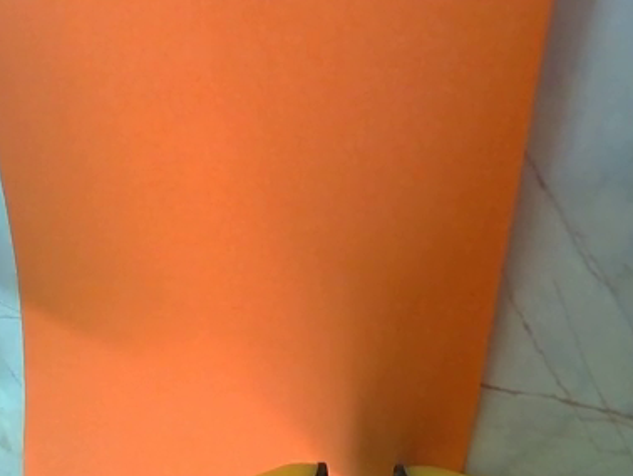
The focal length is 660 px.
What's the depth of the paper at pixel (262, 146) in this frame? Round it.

9 centimeters

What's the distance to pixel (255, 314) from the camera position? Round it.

10 centimeters

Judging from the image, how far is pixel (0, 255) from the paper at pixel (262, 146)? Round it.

8 centimeters

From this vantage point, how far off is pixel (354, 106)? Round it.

8 centimeters

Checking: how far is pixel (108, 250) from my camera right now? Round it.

11 centimeters

